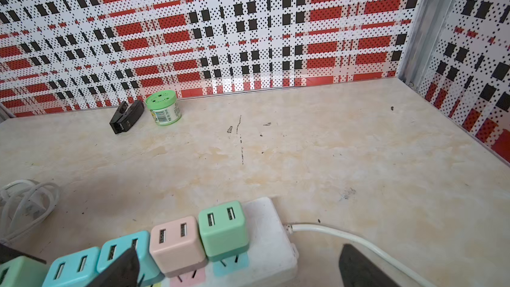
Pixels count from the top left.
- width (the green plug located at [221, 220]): 4 centimetres.
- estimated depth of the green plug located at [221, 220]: 18 centimetres.
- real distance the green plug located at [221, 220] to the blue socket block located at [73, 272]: 12 centimetres.
